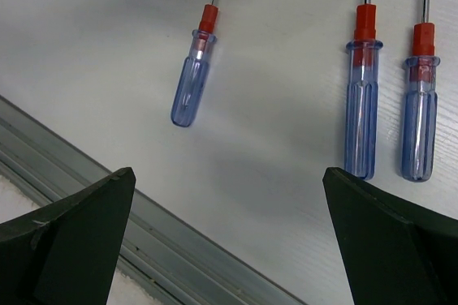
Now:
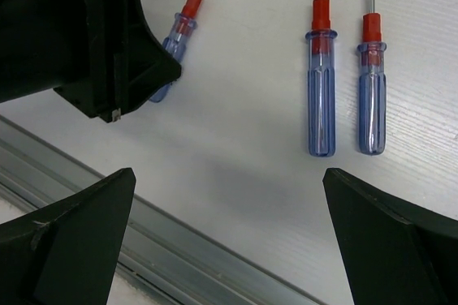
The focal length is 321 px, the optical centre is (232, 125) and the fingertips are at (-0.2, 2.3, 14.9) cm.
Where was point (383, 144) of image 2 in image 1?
[430, 171]
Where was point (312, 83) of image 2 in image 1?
[351, 98]
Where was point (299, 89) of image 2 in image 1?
[336, 103]
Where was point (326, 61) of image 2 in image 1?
[369, 75]
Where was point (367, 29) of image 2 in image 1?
[418, 41]
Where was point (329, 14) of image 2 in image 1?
[375, 22]
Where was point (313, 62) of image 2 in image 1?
[353, 76]
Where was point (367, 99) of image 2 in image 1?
[414, 120]
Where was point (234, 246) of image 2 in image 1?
[255, 262]
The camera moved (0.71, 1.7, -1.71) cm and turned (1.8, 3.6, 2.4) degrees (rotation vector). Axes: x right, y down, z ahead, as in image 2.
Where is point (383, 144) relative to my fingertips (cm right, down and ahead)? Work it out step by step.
Same point in image 1: (430, 171)
Lens distortion: small
Corrected for the turn = (430, 171) rotated by (-1.8, -3.6, -2.4) degrees = (406, 172)
Shift in y = 172 - 144 = 28 px
Pixels from centre = 172 - 125 = 47 px
Depth = (focal length * move down - pixels from centre * move ahead) / shift = (321 * 1.7 - 47 * (-1.71)) / 28 = (545.7 - (-80.37)) / 28 = 626.07 / 28 = 22.4 cm
Right of the camera ≈ 10.7 cm
Down from the camera ≈ 1.4 cm
From the fingertips = (right, down, depth) - fingertips = (10.7, 1.4, 22.4) - (-0.2, 2.3, 14.9) = (10.9, -0.9, 7.5) cm
Between the fingers? no
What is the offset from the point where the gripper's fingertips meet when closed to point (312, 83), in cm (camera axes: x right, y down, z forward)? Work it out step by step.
Same point in image 1: (351, 98)
Lens distortion: small
Corrected for the turn = (351, 98) rotated by (-1.8, -3.6, -2.4) degrees = (327, 104)
Shift in y = 104 - 83 = 21 px
Pixels from centre = 104 - 125 = -21 px
Depth = (focal length * move down - pixels from centre * move ahead) / shift = (321 * 1.7 - (-21) * (-1.71)) / 21 = (545.7 - 35.91) / 21 = 509.79 / 21 = 24.3 cm
Right of the camera = (x - centre x) * depth / focal length = (312 - 232) * 24.3 / 321 = 6.1 cm
Down from the camera = (y - centre y) * depth / focal length = (83 - 125) * 24.3 / 321 = -3.2 cm
From the fingertips = (right, down, depth) - fingertips = (6.1, -3.2, 24.3) - (-0.2, 2.3, 14.9) = (6.3, -5.5, 9.4) cm
Between the fingers? no
